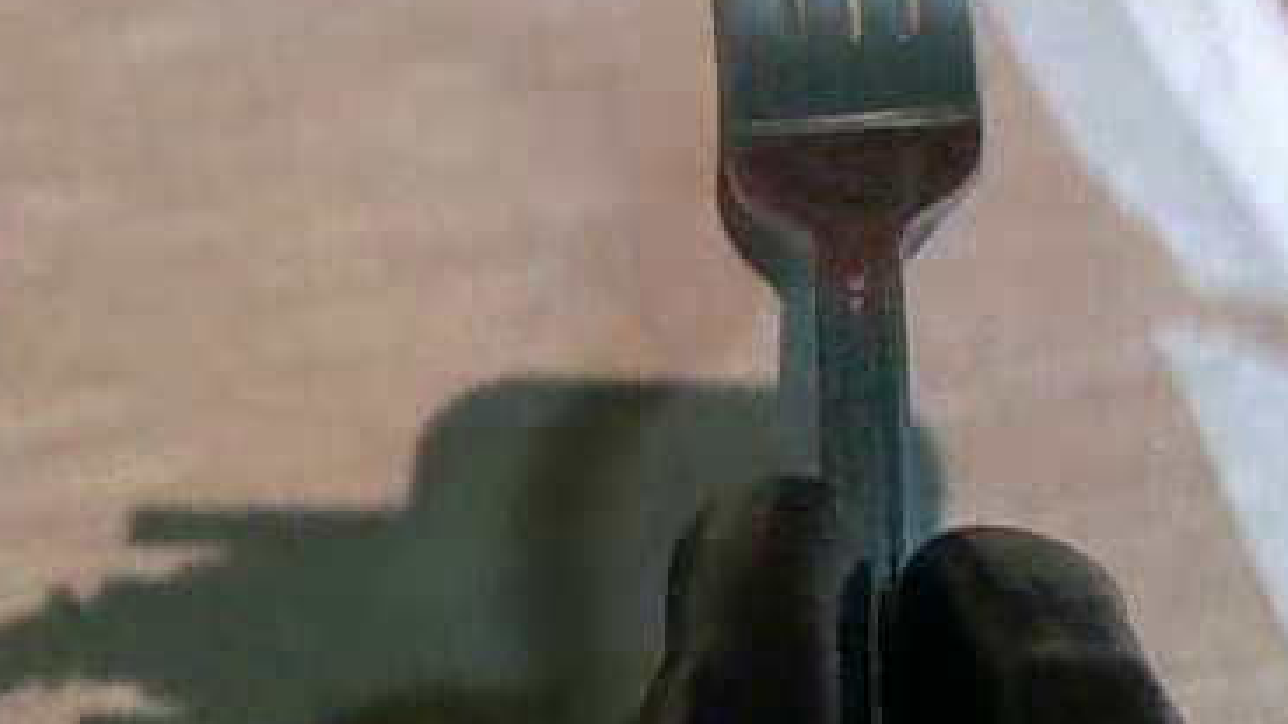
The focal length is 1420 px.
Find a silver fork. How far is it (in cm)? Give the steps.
Position in the image: (848, 89)
Edge pixels: (723, 137), (978, 126)
Apparent size = sqrt((978 - 723)**2 + (137 - 126)**2) = 255 px
Actual size ~ 2.9 cm
Depth = focal length * actual size / apparent size = 1420 * 2.9 / 255 = 16.1 cm
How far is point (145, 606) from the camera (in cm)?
13.3
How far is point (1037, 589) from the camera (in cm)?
9.0
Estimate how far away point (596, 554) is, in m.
0.136
